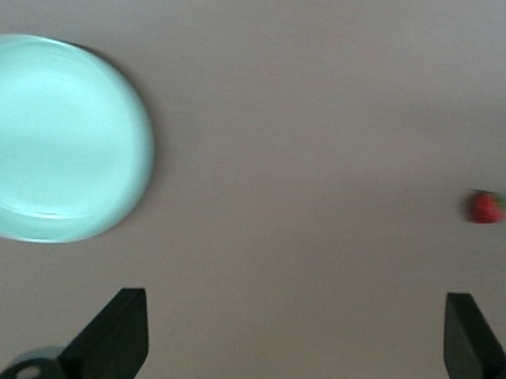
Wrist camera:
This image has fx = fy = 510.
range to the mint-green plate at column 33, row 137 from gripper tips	43.0cm
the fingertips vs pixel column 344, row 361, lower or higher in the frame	higher
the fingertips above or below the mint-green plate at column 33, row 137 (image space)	below
